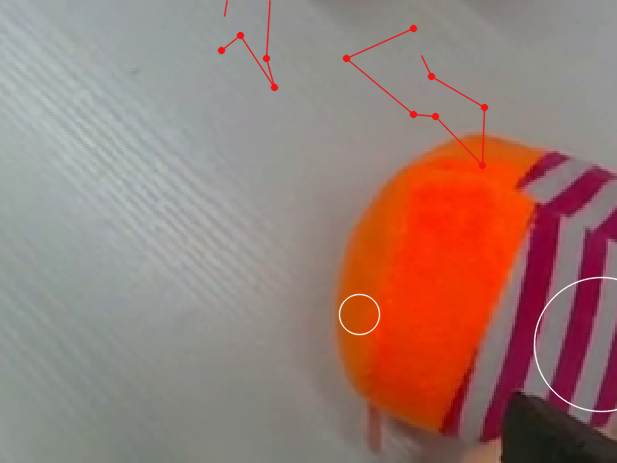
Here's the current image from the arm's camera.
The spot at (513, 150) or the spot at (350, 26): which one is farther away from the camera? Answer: the spot at (350, 26)
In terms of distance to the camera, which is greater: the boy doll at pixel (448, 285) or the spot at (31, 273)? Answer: the spot at (31, 273)
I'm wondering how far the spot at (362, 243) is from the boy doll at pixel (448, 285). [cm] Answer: 3.2 cm
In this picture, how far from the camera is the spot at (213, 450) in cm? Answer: 27.5 cm
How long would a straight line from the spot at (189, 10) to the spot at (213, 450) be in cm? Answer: 14.4 cm
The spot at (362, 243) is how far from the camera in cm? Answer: 23.6 cm
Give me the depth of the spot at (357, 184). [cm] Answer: 29.5 cm
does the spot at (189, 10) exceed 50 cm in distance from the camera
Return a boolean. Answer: false
